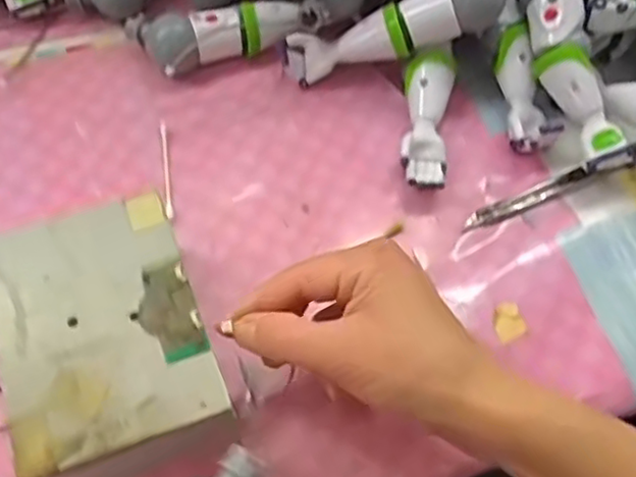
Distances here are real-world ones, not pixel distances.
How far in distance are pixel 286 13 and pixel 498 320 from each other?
0.243m

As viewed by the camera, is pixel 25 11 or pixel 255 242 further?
pixel 25 11

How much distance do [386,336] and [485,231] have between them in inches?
5.96

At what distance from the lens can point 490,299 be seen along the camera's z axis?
1.258 feet

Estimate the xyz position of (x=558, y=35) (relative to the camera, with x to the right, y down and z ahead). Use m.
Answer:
(0.143, -0.121, 0.420)

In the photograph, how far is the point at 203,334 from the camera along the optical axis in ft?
1.016

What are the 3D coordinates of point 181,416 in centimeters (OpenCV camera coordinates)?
(-5.9, 7.7, 29.2)

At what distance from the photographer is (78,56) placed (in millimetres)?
475

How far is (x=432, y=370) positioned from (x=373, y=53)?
23.9cm

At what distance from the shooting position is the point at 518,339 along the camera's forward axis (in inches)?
14.71

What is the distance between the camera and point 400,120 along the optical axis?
0.450 m

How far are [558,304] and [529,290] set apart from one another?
0.017 metres

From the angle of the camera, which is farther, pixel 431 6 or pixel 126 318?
pixel 431 6

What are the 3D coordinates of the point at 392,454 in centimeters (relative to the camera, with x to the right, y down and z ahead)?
(3.8, 10.9, 34.1)

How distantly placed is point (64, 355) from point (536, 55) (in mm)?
323

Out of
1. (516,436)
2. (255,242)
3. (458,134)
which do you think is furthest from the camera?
(458,134)

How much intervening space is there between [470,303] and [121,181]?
0.219m

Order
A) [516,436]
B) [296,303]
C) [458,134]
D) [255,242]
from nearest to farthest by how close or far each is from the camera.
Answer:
[516,436] < [296,303] < [255,242] < [458,134]

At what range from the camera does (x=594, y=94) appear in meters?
0.405

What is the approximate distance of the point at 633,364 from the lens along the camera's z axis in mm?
369

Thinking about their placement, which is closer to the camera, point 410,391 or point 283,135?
point 410,391

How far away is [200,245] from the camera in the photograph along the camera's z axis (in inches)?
15.73

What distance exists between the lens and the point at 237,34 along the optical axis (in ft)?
1.483
